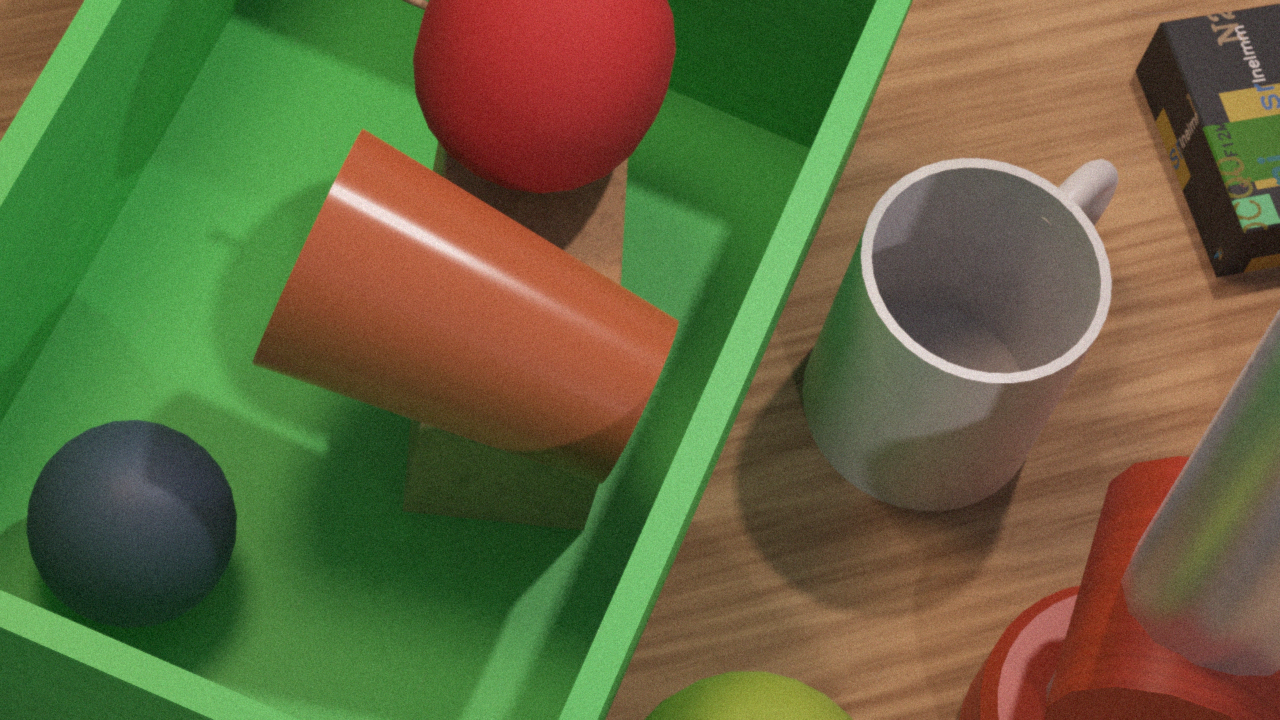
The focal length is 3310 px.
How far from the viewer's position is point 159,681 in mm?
789

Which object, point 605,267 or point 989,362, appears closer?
point 605,267

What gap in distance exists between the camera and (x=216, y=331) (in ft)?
3.168

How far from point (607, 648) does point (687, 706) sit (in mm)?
71

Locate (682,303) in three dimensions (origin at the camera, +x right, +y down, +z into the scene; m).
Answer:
(0.013, -0.017, 0.994)

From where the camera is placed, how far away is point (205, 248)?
38.49 inches

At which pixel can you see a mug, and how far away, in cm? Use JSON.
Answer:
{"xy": [972, 305], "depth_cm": 100.0}

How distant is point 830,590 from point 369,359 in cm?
17.8

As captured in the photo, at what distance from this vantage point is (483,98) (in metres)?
0.881

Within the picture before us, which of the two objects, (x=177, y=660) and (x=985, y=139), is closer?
(x=177, y=660)

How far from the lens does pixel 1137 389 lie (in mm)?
1007

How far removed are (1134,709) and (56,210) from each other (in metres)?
0.319

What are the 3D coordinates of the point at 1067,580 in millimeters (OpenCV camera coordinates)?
(126, 65, 974)

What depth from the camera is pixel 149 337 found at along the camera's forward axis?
3.154 feet

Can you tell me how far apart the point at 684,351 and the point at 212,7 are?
174mm

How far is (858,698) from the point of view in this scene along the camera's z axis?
94.6 centimetres

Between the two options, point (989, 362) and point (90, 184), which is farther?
point (989, 362)

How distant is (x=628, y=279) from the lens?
995 mm
